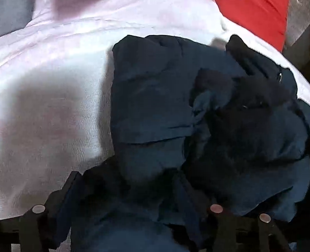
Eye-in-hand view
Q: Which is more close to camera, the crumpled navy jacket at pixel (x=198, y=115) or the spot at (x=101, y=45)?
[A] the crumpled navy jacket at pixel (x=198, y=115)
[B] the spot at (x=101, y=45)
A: [A] the crumpled navy jacket at pixel (x=198, y=115)
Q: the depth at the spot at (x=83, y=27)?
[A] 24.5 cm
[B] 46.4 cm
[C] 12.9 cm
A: [A] 24.5 cm
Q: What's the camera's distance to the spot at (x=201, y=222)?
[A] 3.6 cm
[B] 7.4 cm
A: [B] 7.4 cm
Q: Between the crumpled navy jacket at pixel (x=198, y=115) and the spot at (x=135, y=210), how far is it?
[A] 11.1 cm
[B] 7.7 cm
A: [A] 11.1 cm
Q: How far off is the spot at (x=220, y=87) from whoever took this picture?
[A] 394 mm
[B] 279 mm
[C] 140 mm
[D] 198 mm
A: [D] 198 mm
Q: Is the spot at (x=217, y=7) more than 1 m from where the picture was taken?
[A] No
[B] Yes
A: [A] No
